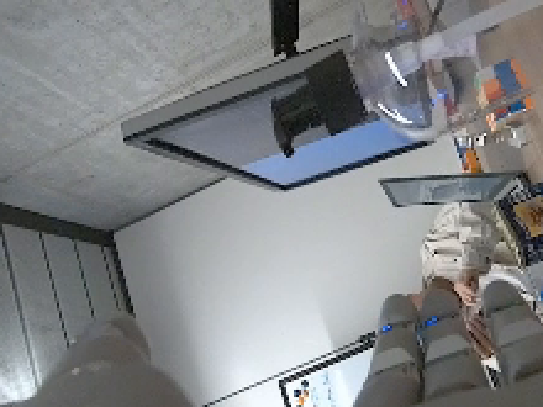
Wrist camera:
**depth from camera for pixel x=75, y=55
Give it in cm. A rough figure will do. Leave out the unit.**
158

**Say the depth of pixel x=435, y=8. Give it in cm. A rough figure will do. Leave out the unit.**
21

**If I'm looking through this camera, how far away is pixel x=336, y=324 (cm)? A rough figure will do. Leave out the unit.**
216

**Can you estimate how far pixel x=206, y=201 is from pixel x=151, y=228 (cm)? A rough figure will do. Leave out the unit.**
29

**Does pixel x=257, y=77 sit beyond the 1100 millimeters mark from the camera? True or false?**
False

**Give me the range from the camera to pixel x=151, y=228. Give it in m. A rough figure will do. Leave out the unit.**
2.58

